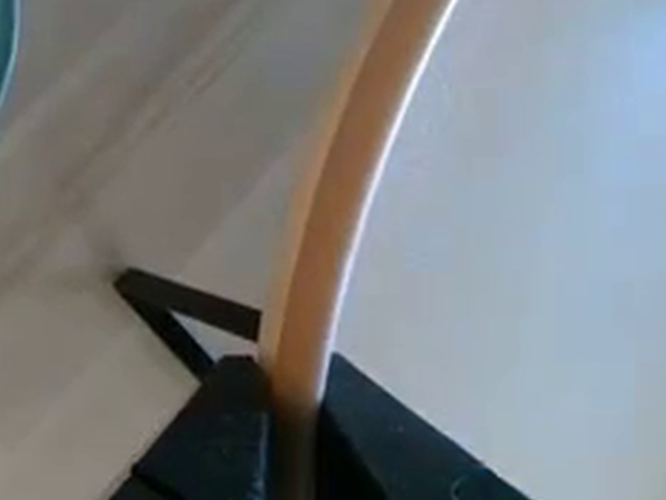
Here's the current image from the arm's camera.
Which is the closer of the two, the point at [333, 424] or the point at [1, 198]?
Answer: the point at [333, 424]
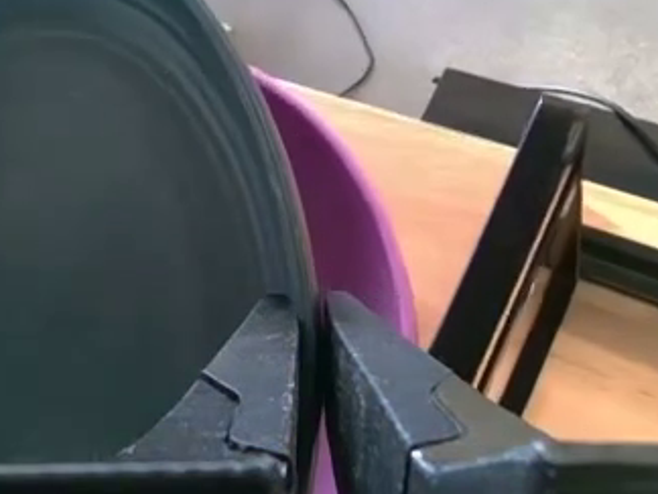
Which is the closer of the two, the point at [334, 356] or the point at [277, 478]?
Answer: the point at [277, 478]
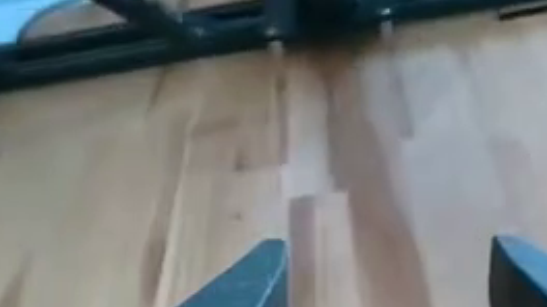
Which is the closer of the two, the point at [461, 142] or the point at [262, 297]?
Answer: the point at [262, 297]
